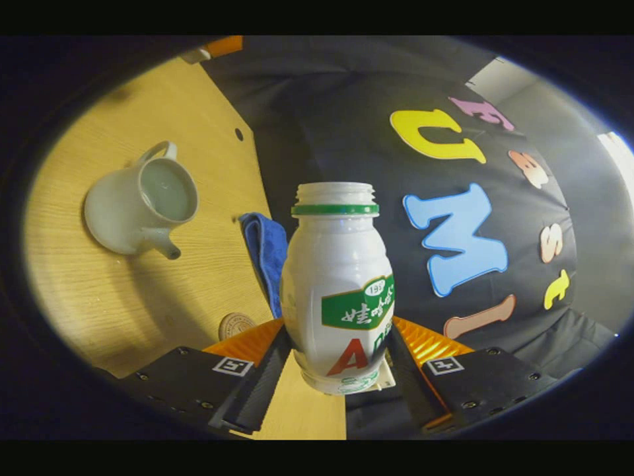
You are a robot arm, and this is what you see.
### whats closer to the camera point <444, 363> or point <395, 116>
point <444, 363>

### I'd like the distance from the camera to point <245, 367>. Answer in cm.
6.4

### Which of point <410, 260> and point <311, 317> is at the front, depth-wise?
point <311, 317>

